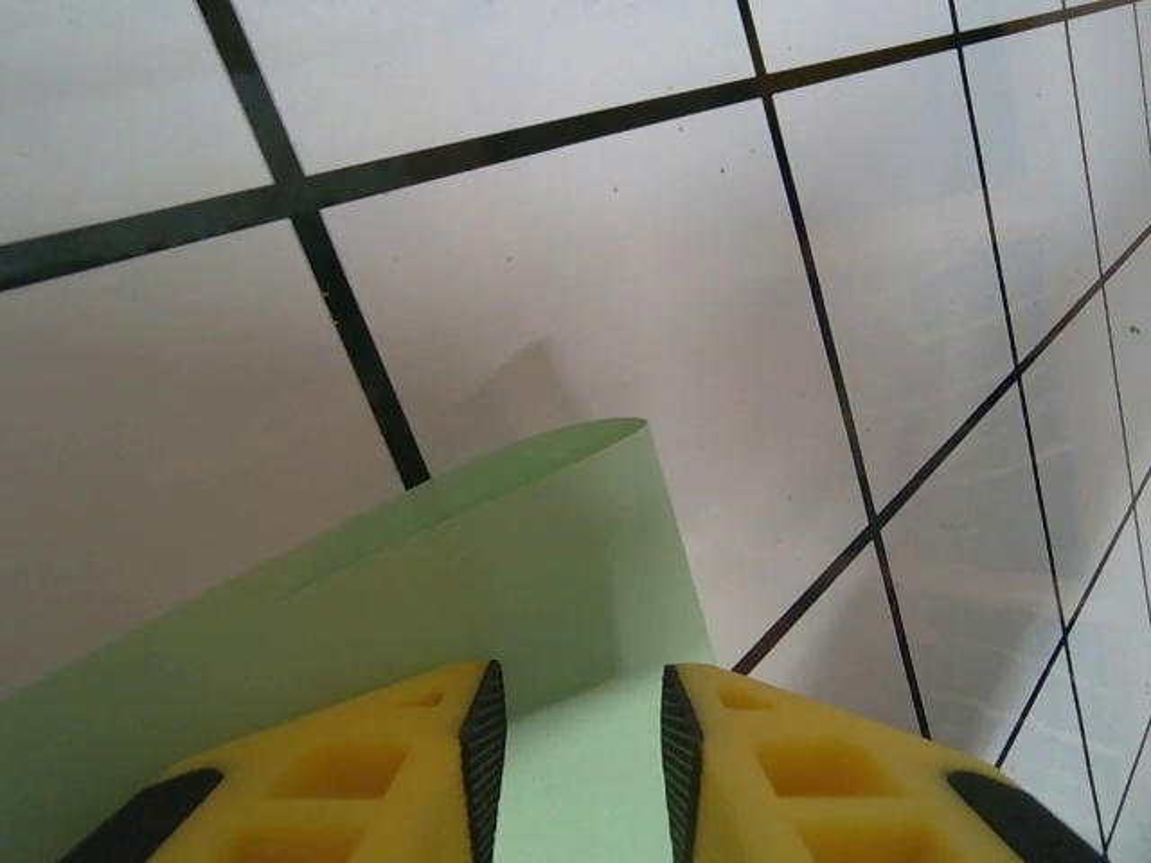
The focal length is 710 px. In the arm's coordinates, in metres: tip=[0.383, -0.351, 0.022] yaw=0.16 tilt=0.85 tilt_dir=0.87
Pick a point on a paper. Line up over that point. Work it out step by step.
Paper: pixel (450, 576)
Spot straight below the gripper: (534, 677)
Gap right in the image ≈ -0.014 m
Gap up in the image ≈ 0.015 m
Image right, in the arm's axes = (cos(yaw), sin(yaw)) = (cos(0.16), sin(0.16)) = (0.987, 0.159)
Image up, in the arm's axes = (-sin(yaw), cos(yaw)) = (-0.159, 0.987)
Move = gap right * image right + gap up * image up = -0.014 * (0.987, 0.159) + 0.015 * (-0.159, 0.987) = (-0.016, 0.013) m
New position = tip + move = (0.383, -0.351) + (-0.016, 0.013) = (0.367, -0.338) m
Length of the move = sqrt((-0.016)^2 + 0.013^2) = 0.021 m
Lined up before the move (within 0.02 m)? 0.021 >= 0.02, so no
